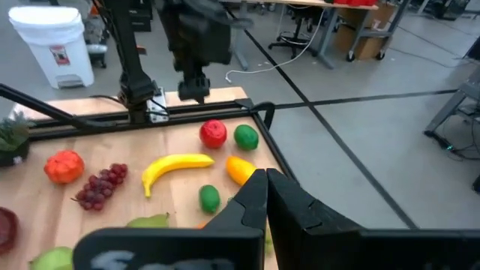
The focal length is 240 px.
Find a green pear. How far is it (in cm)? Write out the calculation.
Position in the image: (157, 221)
Endpoints: (133, 220), (167, 220)
Size in the image = 167 − 133 = 34 px
Real size ≈ 7.0 cm
Distance from the camera = focal length × real size / size in the image = 240 × 7.0 / 34 = 49.4 cm
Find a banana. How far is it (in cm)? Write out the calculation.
Position in the image: (172, 162)
Endpoints: (143, 183), (199, 154)
Size in the image = √((199 − 143)² + (183 − 154)²) = 63 px
Real size ≈ 15.5 cm
Distance from the camera = focal length × real size / size in the image = 240 × 15.5 / 63 = 59.0 cm
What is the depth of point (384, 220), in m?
1.582
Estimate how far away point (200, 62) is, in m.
0.441
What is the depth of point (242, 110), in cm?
83.3
